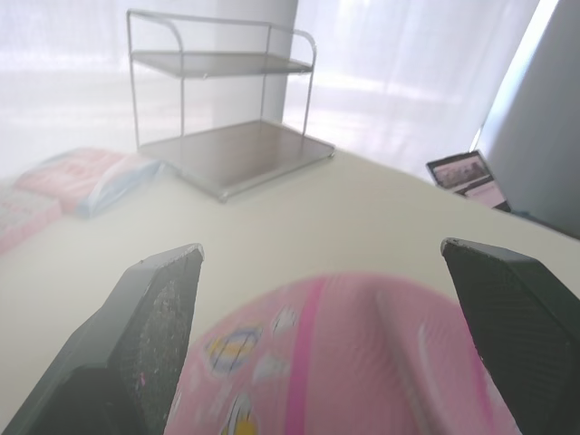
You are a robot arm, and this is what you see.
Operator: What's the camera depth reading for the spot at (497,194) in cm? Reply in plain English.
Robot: Maybe 109.9 cm.
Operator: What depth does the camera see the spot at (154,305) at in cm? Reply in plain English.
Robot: Depth: 6.9 cm.
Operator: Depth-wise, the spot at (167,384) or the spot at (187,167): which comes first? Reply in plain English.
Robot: The spot at (167,384) sits closer.
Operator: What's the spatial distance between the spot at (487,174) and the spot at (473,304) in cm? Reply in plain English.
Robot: Best guess: 118.4 cm.
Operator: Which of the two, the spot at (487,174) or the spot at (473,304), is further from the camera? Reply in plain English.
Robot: The spot at (487,174) is further.
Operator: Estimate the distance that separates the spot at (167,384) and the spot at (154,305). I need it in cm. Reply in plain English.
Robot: About 1.9 cm.
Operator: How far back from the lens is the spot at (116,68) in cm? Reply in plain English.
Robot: Roughly 62.2 cm.
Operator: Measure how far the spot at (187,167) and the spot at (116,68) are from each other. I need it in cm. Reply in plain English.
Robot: About 26.9 cm.
